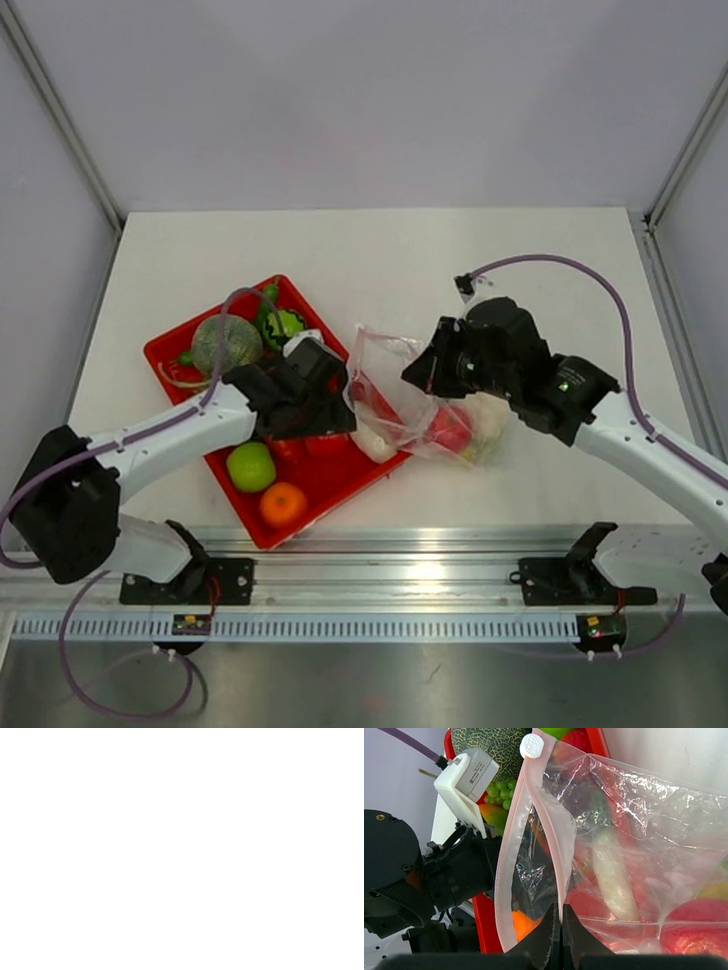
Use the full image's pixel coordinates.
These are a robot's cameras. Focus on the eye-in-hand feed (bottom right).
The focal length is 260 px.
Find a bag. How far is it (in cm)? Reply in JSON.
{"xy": [667, 841], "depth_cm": 32.0}
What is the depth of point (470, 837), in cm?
23.1
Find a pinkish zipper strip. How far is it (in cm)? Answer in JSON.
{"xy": [549, 813], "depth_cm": 15.3}
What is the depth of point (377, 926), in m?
0.206
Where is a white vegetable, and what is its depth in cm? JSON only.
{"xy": [614, 876], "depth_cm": 32.6}
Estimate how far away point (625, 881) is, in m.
0.323
